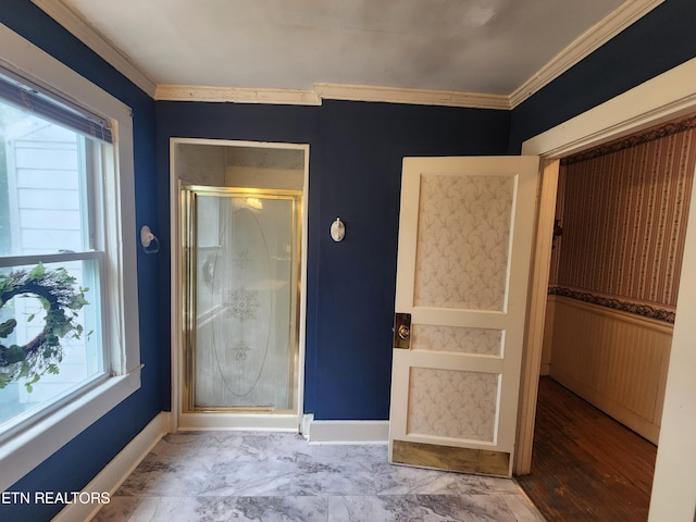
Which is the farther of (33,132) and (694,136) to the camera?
(694,136)

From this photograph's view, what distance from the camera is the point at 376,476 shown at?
1.83 m

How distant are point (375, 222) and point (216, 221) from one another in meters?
1.22

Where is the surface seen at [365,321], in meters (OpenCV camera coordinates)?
(0.13, 0.42, 2.08)

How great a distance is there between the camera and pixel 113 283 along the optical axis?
1679 mm

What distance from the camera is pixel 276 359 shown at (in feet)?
7.78

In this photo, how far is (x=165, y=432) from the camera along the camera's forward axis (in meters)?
2.17

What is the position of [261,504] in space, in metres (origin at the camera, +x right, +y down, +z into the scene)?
(-0.47, 1.32, 1.60)

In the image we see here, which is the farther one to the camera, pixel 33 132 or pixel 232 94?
pixel 232 94

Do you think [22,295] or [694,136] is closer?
[22,295]

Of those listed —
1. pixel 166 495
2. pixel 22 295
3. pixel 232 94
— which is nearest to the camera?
pixel 22 295

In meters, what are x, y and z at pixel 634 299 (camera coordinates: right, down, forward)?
(2.37, 0.32, 2.45)

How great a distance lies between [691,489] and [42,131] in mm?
2809

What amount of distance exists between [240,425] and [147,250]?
1.45m

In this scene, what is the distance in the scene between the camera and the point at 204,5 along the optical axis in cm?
126

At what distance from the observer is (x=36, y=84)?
1196 millimetres

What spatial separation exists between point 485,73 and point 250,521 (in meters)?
2.74

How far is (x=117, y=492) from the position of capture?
64.9 inches

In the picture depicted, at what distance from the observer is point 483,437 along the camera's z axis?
1862 mm

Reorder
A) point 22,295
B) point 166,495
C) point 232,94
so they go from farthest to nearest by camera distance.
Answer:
point 232,94 > point 166,495 > point 22,295

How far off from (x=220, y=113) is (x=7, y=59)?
3.50 ft

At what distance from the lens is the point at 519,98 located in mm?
1901

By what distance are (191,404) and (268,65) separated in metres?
2.44
